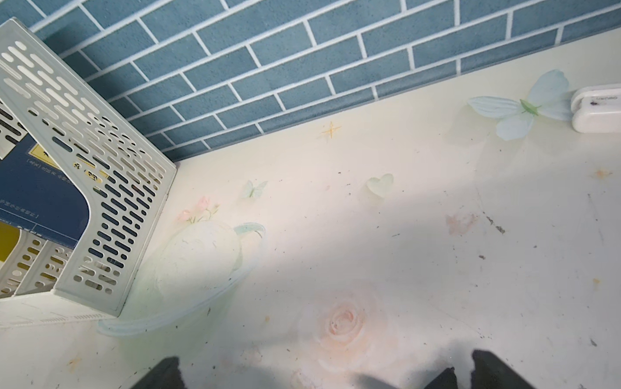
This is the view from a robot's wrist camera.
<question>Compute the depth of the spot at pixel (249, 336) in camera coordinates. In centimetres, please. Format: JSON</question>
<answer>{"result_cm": 32.4}</answer>
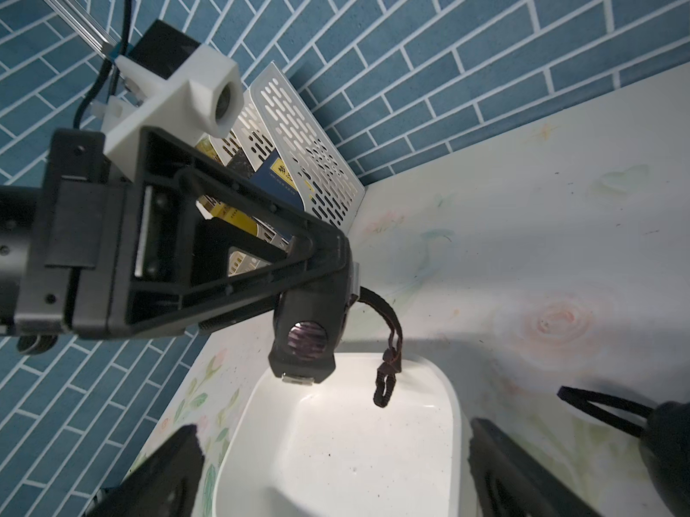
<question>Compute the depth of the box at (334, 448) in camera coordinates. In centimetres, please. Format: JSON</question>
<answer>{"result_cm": 30.0}</answer>
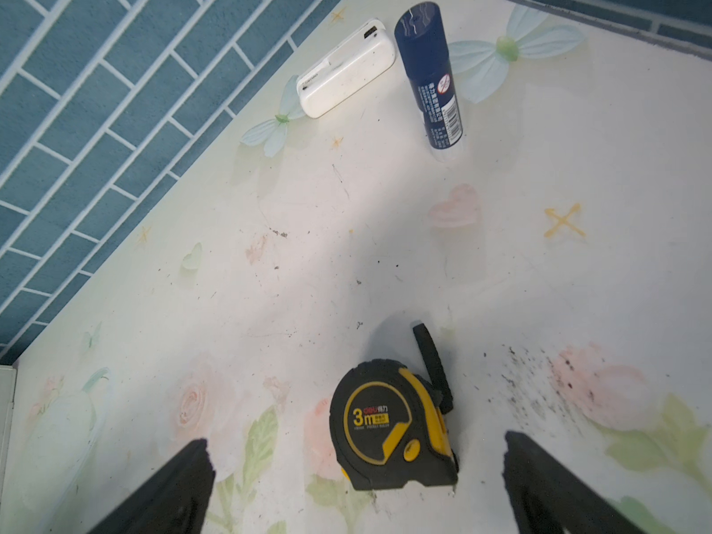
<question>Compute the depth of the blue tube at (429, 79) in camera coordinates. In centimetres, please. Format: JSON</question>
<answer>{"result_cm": 18.5}</answer>
